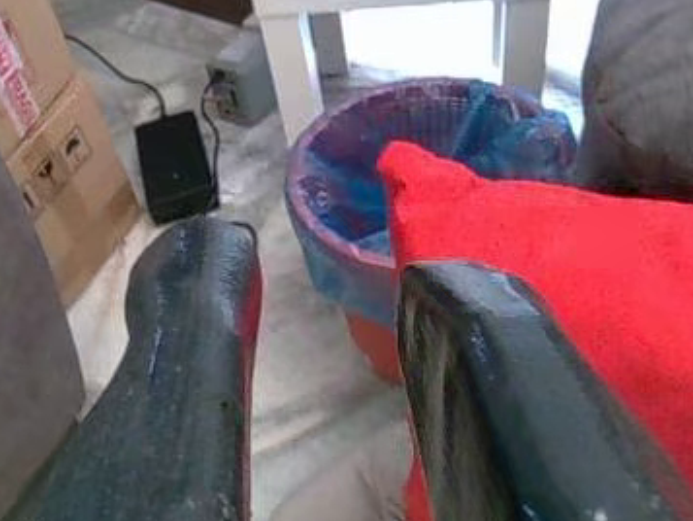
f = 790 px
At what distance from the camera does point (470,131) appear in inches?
32.5 inches
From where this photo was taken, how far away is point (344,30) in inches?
49.8 inches
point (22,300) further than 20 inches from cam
yes
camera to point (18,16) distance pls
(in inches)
33.1 inches
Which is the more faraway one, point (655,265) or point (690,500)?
point (655,265)
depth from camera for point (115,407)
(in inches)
2.6 inches
